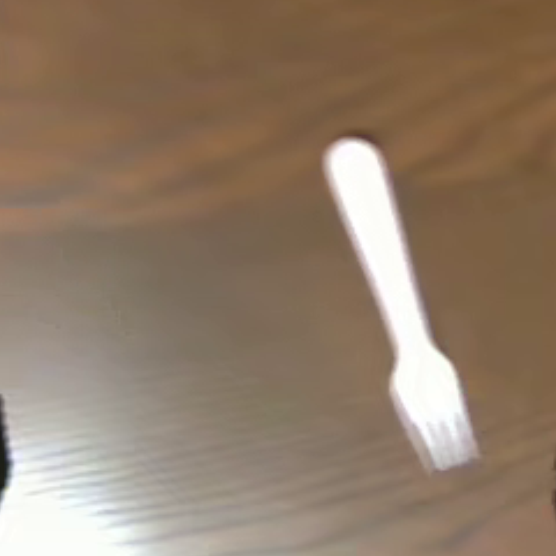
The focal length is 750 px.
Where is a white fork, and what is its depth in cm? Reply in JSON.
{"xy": [425, 378], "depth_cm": 36.1}
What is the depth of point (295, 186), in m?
0.357
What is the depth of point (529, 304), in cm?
36.5
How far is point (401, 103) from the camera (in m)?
0.362
